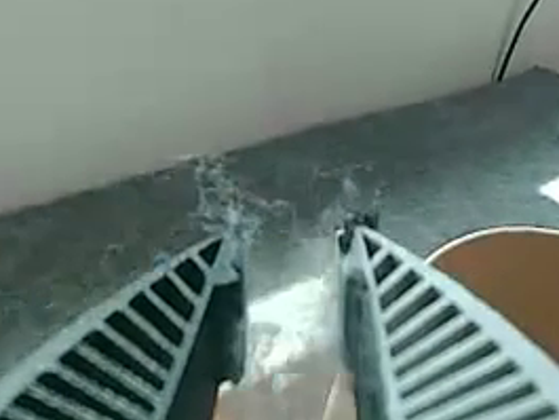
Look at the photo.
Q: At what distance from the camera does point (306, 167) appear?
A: About 644 millimeters.
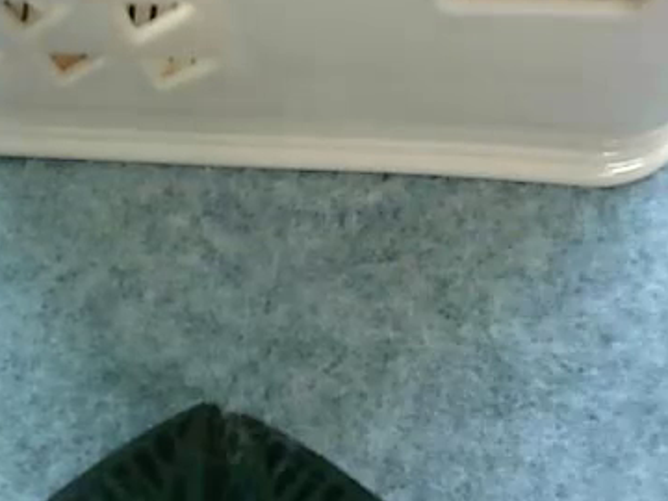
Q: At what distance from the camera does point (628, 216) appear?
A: About 148 millimeters.
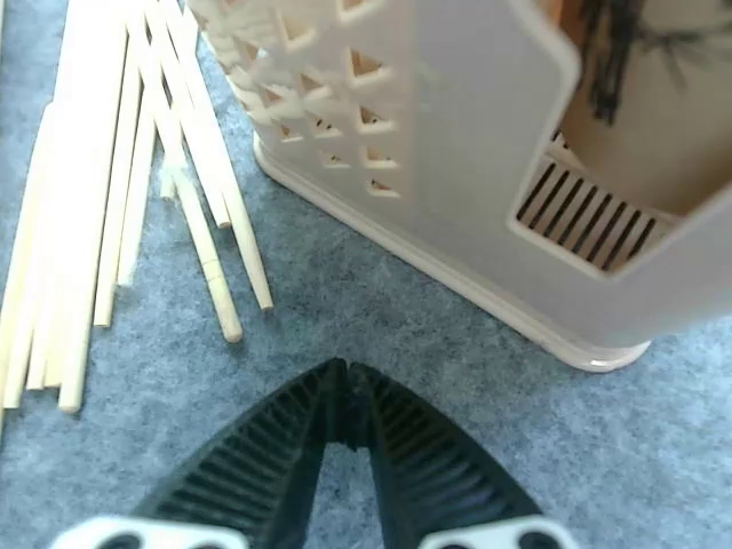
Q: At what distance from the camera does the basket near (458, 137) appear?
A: About 94 millimeters.
